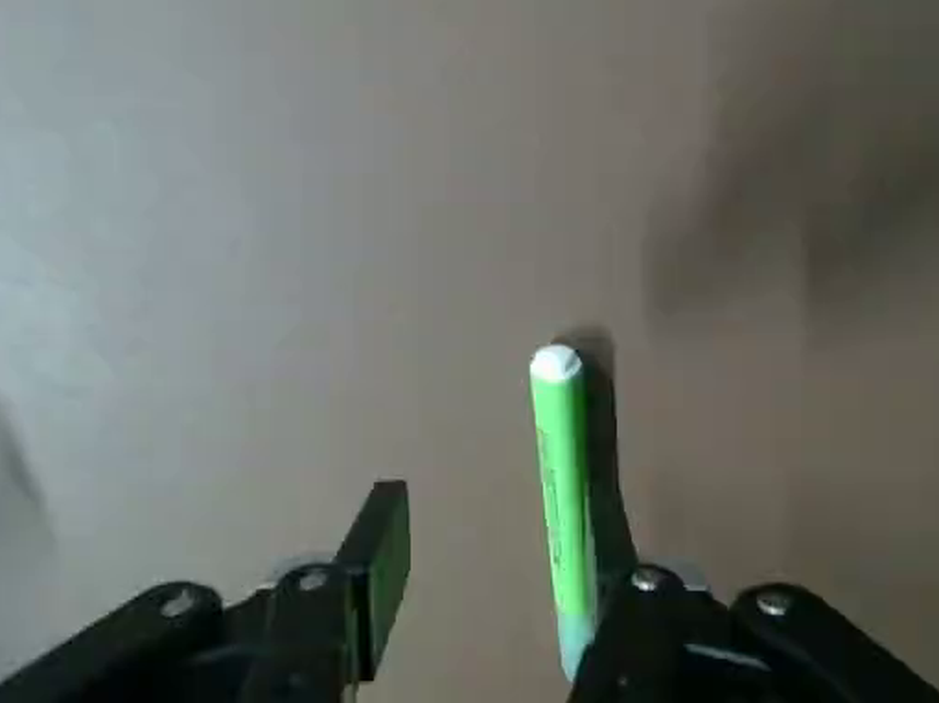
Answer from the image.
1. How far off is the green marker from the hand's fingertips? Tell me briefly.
The gap is 6.3 centimeters.
